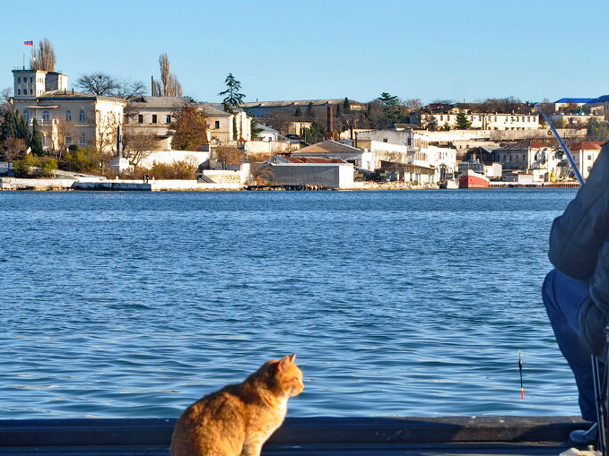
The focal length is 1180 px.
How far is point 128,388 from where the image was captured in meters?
10.2

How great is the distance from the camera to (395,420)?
14.1 ft

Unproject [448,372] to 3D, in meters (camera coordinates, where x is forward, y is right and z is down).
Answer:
(10.95, 1.34, 1.35)

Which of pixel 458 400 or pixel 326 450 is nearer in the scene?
pixel 326 450

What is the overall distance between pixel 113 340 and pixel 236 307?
416 cm

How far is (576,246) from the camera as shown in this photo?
368 cm

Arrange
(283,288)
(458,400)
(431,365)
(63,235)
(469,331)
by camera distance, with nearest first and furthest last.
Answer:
(458,400), (431,365), (469,331), (283,288), (63,235)

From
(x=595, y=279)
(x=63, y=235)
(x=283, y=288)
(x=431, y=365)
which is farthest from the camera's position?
(x=63, y=235)

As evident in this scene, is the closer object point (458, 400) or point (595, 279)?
point (595, 279)

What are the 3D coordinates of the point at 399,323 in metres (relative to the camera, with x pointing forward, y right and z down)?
(15.21, 1.23, 1.24)

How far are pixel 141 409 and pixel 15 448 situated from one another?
193 inches

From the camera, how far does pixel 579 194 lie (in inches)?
142

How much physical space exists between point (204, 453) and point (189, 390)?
639 centimetres

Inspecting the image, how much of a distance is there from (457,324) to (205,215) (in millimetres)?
48923

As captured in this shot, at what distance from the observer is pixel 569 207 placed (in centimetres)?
366

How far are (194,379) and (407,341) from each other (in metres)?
3.42

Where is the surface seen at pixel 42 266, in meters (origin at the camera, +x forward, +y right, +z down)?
(26.75, -5.87, 0.87)

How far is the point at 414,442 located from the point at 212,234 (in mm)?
39160

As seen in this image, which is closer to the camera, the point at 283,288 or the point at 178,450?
the point at 178,450

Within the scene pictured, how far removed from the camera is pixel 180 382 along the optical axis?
1041 centimetres

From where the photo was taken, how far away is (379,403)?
9243 millimetres

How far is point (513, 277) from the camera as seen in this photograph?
2341cm

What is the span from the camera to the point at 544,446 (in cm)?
412
